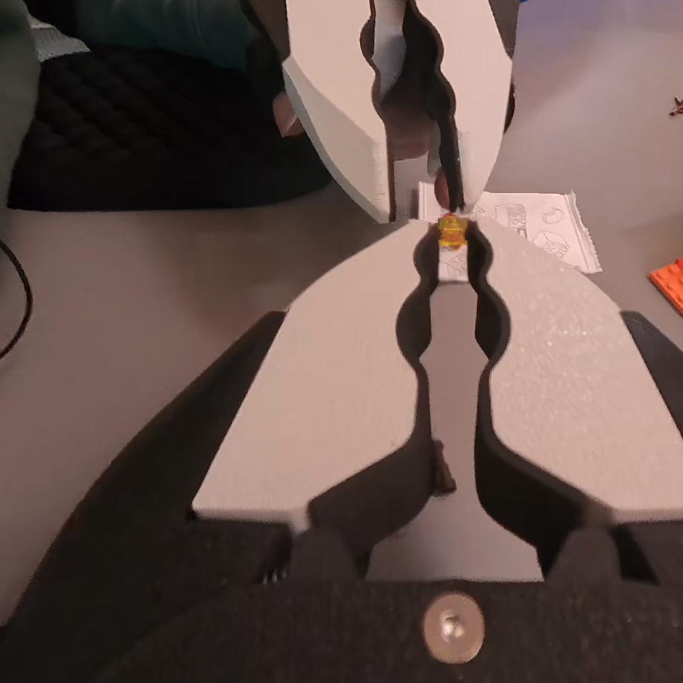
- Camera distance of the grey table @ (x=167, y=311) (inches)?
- 9.6 inches.
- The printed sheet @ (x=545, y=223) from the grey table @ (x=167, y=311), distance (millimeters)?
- 178 millimeters.
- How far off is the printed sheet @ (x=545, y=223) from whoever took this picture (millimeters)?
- 244 millimeters.
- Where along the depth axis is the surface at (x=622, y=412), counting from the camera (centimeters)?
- 7.1 centimeters.
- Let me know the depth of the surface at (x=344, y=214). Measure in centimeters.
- 26.9 centimeters.
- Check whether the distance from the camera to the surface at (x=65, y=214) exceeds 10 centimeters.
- Yes.
